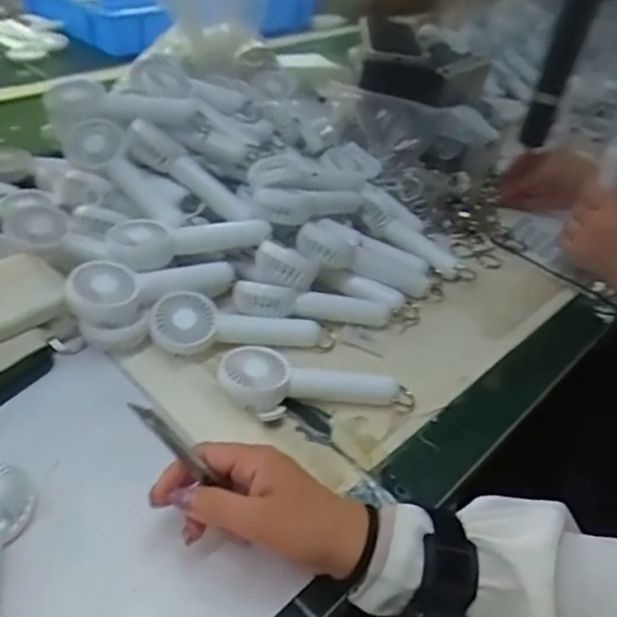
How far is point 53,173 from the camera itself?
67.8 centimetres

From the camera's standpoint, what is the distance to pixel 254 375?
18.89 inches

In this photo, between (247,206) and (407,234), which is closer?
(247,206)

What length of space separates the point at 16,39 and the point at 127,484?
0.981 metres

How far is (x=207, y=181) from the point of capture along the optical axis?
600 mm

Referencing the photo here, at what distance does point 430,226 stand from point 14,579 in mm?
554

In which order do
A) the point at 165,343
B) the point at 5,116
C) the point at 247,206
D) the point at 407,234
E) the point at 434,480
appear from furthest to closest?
1. the point at 5,116
2. the point at 407,234
3. the point at 247,206
4. the point at 165,343
5. the point at 434,480

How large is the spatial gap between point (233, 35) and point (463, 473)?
69.1cm

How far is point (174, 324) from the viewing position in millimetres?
516

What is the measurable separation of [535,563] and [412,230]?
0.404 meters

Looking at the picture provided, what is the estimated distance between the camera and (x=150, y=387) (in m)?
0.498

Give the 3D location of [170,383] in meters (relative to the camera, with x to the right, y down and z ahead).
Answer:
(-0.115, 0.062, 0.496)

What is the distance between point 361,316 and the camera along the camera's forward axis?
57.8 cm

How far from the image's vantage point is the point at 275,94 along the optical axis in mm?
793

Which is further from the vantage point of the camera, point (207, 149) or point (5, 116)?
point (5, 116)

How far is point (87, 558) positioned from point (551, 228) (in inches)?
25.94

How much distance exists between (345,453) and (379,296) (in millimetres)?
186

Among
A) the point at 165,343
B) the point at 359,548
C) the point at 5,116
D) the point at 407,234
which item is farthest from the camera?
the point at 5,116

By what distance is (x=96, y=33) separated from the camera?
1094 mm

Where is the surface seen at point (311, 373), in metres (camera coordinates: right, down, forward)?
(0.002, 0.053, 0.493)

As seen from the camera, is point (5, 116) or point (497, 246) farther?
point (5, 116)

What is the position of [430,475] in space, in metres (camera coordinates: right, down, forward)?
(0.095, 0.130, 0.467)

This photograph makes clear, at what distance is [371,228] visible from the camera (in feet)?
2.239
